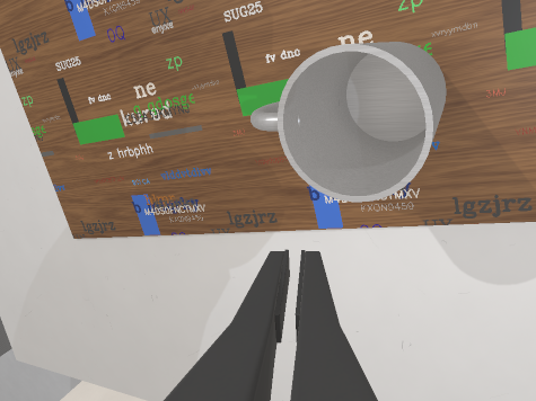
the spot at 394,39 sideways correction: 2 inches right.
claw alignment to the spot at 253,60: 2 inches left, then 1 inch up.
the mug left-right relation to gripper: Right.
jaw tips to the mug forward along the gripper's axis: 7 inches.
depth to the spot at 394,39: 10 inches.
